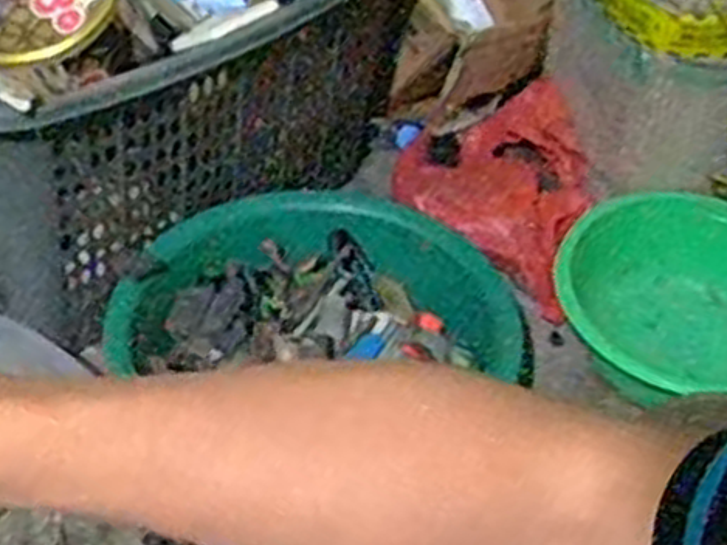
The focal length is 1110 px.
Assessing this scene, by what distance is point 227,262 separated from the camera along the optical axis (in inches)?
41.28

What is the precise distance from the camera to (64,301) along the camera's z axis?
3.358 feet

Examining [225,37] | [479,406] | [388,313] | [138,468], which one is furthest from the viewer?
[388,313]

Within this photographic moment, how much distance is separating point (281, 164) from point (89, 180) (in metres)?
0.209

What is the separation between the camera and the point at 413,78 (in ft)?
4.046

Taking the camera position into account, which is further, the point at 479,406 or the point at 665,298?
the point at 665,298

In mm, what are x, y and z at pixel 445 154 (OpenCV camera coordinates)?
(93, -134, 1248)

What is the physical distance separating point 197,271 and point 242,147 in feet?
0.405

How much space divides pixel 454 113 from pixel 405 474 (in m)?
0.924

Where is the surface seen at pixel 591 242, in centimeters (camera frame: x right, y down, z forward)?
(23.0, -3.0, 110.8)

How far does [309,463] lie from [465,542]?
62 mm

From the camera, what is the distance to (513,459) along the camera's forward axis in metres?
0.393

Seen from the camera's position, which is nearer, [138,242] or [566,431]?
[566,431]

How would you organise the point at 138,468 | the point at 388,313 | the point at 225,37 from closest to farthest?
the point at 138,468 → the point at 225,37 → the point at 388,313

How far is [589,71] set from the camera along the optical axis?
110.6cm

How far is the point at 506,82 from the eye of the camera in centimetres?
123.6

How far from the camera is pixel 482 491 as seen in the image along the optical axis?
389 mm

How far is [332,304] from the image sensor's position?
104.1 cm

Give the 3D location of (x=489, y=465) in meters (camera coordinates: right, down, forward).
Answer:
(0.044, 0.068, 0.391)

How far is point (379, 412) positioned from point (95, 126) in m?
0.599

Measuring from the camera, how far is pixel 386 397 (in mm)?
400

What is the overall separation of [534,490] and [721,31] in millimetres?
715
